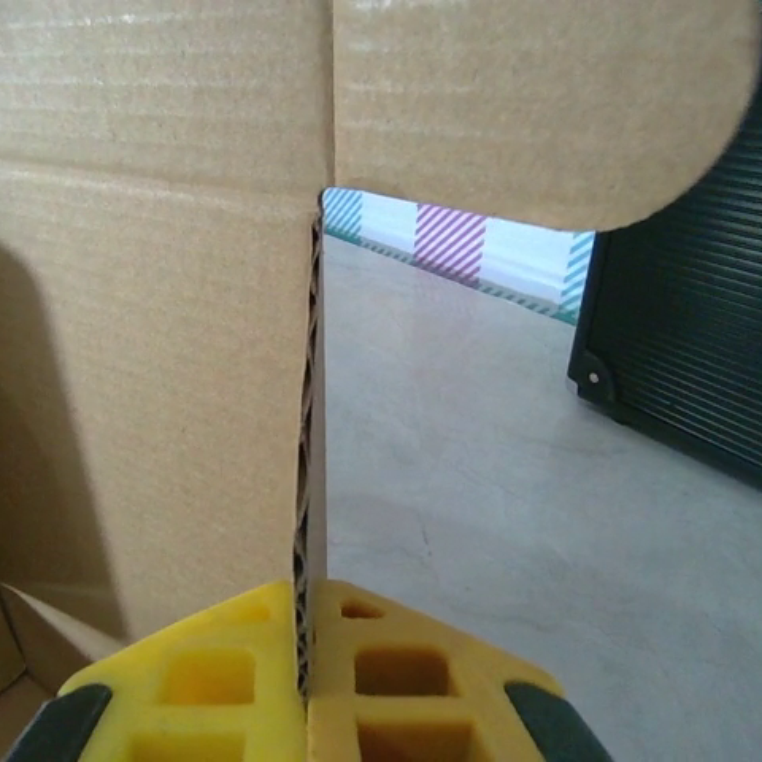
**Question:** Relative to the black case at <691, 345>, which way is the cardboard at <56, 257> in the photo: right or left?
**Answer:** left

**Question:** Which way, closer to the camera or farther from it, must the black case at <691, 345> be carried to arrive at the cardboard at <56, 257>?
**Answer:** closer

